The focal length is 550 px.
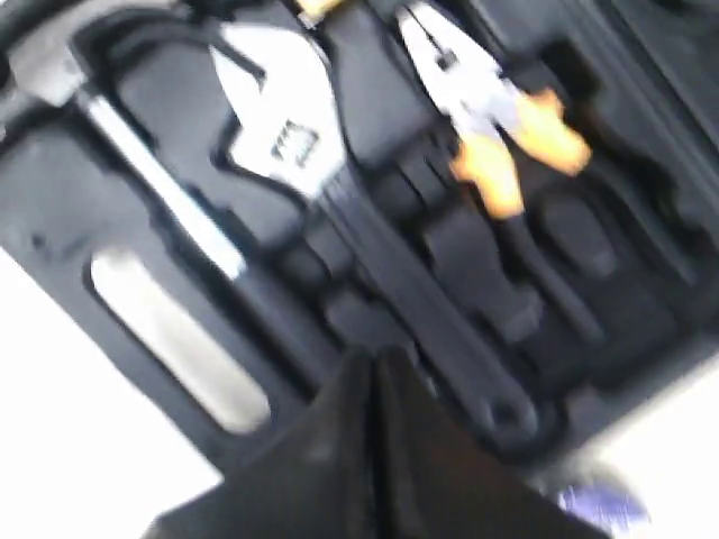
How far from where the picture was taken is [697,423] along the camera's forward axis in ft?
0.81

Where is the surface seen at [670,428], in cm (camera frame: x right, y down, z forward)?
(13.7, 8.0, 24.6)

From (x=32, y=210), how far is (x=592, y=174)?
0.21 meters

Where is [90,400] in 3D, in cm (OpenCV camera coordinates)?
(-11.7, 6.7, 24.4)

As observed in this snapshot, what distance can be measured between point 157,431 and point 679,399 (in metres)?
0.23

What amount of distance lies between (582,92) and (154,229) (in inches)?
6.39

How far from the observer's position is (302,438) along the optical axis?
0.08 meters

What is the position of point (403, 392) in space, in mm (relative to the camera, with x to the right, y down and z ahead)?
(8, 25, 94)

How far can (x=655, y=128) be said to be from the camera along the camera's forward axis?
0.19m

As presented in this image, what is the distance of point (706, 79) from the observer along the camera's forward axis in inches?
7.65

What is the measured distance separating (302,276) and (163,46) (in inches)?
3.88

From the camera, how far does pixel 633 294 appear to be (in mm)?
219

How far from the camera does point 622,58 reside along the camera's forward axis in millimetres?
190

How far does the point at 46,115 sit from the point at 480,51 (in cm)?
15.8

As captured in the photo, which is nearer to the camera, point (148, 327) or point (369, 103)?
point (369, 103)

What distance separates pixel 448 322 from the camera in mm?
209

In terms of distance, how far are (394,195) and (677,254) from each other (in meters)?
0.11

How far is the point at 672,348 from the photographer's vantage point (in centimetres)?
21.8

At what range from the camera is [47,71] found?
20.1 centimetres
